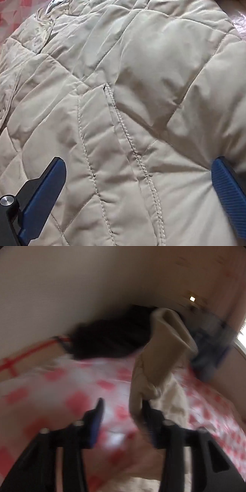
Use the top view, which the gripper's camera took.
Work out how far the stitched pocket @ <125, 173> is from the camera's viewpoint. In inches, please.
It's 5.1 inches away.
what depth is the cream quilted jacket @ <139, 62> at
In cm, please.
The depth is 16.0 centimetres.
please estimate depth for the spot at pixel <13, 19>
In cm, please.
Roughly 51.0 centimetres from the viewpoint.
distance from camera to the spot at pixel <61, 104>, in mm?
Depth: 189 millimetres.
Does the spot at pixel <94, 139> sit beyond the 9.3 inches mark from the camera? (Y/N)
N
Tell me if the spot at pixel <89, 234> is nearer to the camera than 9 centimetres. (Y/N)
N
